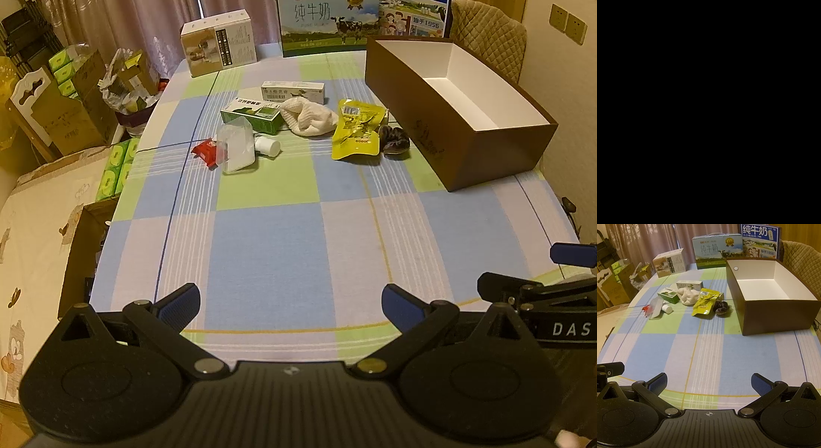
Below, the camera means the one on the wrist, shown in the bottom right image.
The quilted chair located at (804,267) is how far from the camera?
Depth: 59.9 cm.

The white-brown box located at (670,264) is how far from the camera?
Depth: 65.5 cm.

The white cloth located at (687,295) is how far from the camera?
Depth: 44.9 cm.

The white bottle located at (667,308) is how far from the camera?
Depth: 44.7 cm.

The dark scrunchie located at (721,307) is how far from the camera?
Depth: 40.7 cm.

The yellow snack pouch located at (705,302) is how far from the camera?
Depth: 41.5 cm.

